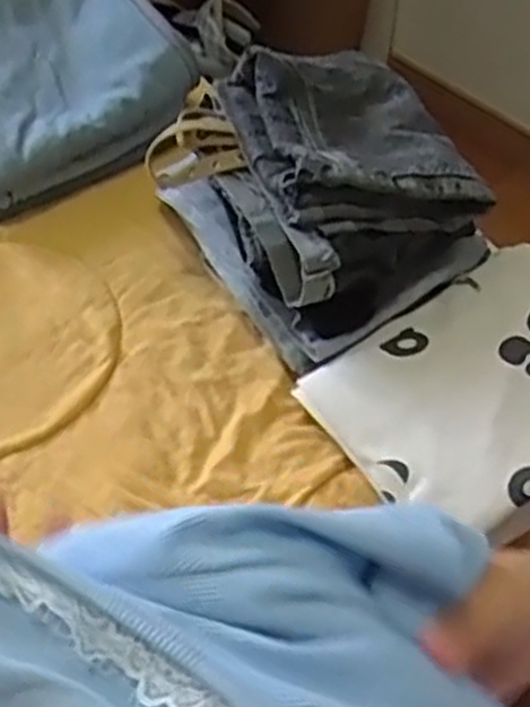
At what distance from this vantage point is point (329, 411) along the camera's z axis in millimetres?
719

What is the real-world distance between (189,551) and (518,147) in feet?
5.047

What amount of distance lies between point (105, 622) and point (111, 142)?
2.461 feet

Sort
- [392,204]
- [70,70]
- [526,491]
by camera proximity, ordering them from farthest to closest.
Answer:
[70,70]
[392,204]
[526,491]

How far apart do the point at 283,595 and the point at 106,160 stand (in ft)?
2.495

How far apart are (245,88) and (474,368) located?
0.316 meters

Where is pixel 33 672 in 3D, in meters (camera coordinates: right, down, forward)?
(-0.065, 0.090, 0.240)

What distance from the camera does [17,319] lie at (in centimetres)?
81.9

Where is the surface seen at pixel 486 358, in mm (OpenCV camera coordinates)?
(180, 5, 701)

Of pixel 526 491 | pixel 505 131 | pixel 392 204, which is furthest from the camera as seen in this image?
pixel 505 131

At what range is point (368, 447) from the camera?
688mm

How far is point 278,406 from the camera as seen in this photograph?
0.762 meters

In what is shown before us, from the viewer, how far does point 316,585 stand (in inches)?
10.22

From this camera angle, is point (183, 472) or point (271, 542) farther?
point (183, 472)

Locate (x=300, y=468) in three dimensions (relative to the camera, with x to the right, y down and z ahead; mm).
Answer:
(29, 97, 719)

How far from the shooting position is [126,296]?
0.833 meters

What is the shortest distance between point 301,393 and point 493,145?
3.639 feet

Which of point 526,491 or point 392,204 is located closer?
point 526,491

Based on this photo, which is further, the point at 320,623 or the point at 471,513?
the point at 471,513

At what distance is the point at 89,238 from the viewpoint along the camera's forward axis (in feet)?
2.926

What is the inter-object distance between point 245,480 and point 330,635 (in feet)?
1.505

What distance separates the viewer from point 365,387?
70.8cm

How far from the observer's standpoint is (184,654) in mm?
249
